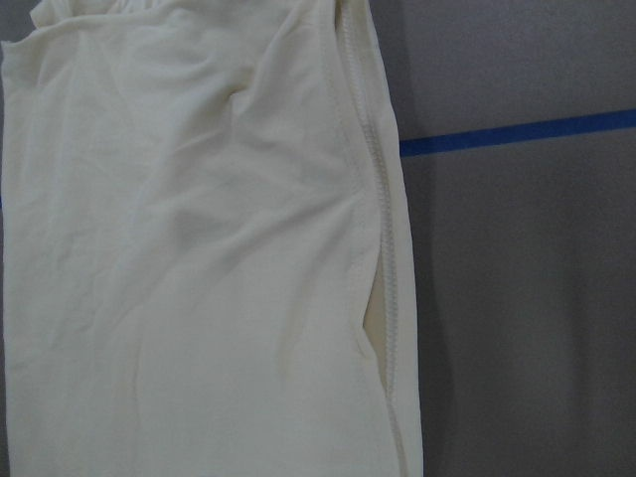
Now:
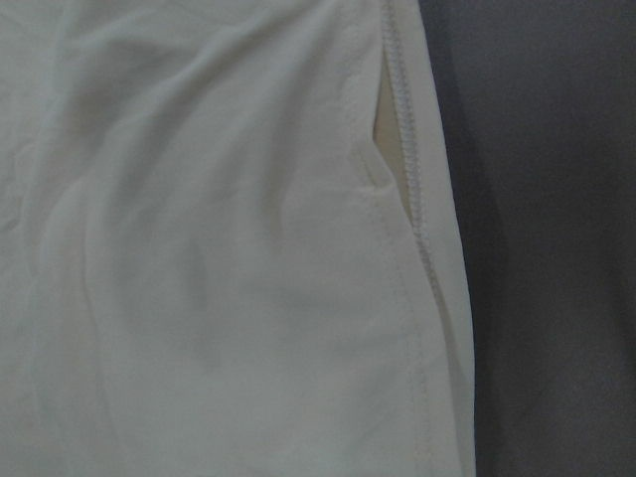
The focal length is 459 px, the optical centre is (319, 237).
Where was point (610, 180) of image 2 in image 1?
[540, 382]
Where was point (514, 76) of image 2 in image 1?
[476, 288]
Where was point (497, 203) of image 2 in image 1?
[453, 383]
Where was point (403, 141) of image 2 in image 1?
[388, 323]
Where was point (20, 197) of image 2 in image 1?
[94, 308]
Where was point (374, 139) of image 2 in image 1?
[365, 317]
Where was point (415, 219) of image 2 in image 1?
[389, 385]
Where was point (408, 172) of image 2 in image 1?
[388, 347]
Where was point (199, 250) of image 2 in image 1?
[223, 376]
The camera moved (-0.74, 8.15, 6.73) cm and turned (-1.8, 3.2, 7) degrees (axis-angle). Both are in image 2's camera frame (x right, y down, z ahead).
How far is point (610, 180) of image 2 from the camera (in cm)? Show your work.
Match in image 1: (540, 382)
Lens distortion: small
With the camera's turn undone = (540, 382) rotated by (1.8, -3.2, -7) degrees = (522, 337)
Shift in y = 337 - 180 = 157 px
Pixels from centre = 337 - 237 = 100 px
Depth = (focal length * move down - pixels from centre * move ahead) / shift = (459 * 8.15 - 100 * 6.73) / 157 = (3740.85 - 673) / 157 = 3067.85 / 157 = 19.5 cm
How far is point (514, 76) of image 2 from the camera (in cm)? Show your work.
Match in image 1: (476, 288)
Lens distortion: small
With the camera's turn undone = (476, 288) rotated by (1.8, -3.2, -7) degrees = (452, 255)
Shift in y = 255 - 76 = 179 px
Pixels from centre = 255 - 237 = 18 px
Depth = (focal length * move down - pixels from centre * move ahead) / shift = (459 * 8.15 - 18 * 6.73) / 179 = (3740.85 - 121.14) / 179 = 3619.71 / 179 = 20.2 cm
